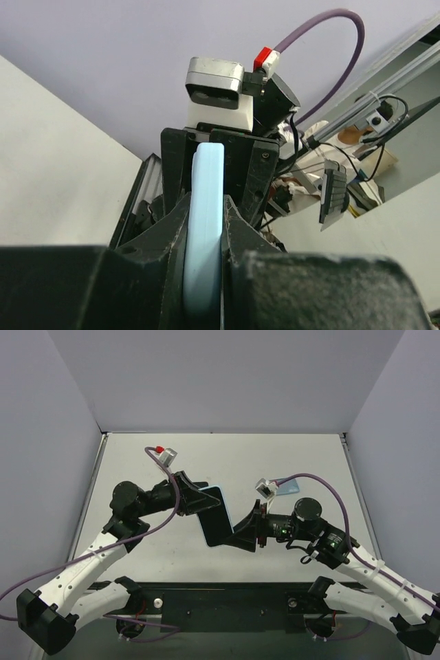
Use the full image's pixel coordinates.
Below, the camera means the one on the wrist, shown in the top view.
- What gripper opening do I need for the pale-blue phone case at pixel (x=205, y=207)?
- 1.1 cm
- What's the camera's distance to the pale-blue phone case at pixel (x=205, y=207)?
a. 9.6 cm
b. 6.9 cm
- a
